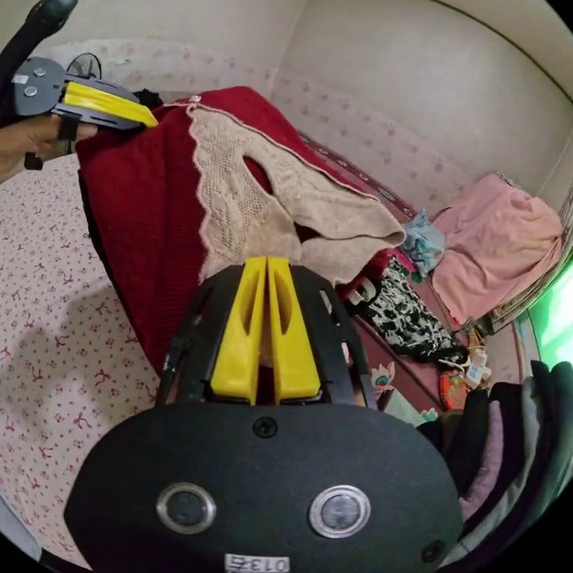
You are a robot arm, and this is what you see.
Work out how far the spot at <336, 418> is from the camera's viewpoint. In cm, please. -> About 5.2 cm
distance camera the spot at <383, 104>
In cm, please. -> About 134.1 cm
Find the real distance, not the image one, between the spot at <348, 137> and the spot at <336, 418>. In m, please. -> About 2.271 m
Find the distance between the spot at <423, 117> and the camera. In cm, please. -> About 122.0 cm
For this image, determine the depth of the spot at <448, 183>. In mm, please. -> About 1415 mm
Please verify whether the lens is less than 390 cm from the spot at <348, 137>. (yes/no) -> Yes
